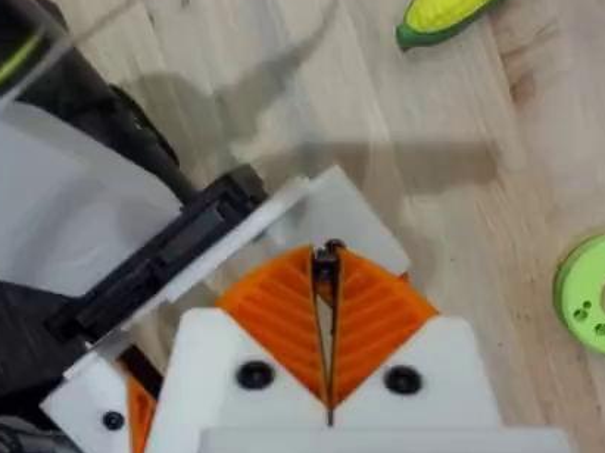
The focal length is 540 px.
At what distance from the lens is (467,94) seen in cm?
38.6

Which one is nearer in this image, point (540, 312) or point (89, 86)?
point (89, 86)

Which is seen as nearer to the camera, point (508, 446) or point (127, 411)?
point (508, 446)

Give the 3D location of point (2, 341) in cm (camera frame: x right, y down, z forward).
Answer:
(-75.9, 29.3, 137.9)

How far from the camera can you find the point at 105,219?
0.194 m

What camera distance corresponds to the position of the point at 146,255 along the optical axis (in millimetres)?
214

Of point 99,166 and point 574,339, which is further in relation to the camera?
point 574,339

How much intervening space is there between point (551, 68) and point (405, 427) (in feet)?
1.162

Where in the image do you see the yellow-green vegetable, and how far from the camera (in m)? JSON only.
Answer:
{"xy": [454, 6], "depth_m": 0.348}

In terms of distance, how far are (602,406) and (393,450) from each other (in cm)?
39.6

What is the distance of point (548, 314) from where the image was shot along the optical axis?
40.4 cm

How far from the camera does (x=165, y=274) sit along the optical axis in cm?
21.7

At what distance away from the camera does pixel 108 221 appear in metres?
0.196

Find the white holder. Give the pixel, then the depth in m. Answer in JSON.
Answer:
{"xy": [331, 211], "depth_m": 0.219}

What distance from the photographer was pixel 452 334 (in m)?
0.127

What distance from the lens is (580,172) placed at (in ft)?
1.273

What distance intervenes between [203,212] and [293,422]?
12.2cm

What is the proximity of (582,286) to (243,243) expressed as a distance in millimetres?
281

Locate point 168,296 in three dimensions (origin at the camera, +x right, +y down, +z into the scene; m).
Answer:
(-0.055, 0.029, 0.221)
